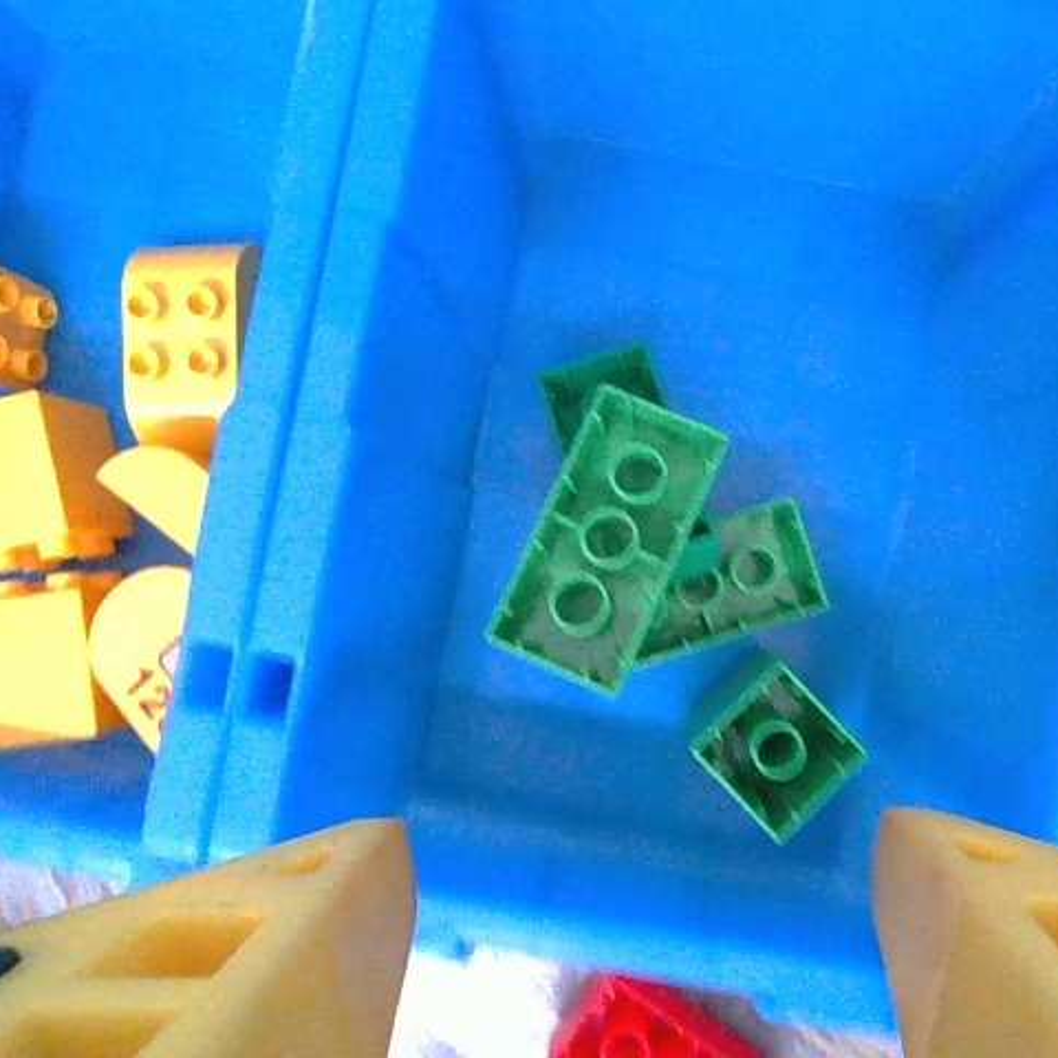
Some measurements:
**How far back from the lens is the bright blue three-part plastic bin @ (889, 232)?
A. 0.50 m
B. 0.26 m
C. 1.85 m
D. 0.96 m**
B

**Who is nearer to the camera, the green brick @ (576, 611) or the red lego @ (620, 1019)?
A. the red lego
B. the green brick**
B

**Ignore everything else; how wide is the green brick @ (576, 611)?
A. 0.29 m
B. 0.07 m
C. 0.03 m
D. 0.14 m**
C

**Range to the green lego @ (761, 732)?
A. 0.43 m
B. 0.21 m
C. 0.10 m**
B

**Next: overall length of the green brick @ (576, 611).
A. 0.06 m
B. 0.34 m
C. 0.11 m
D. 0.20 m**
A

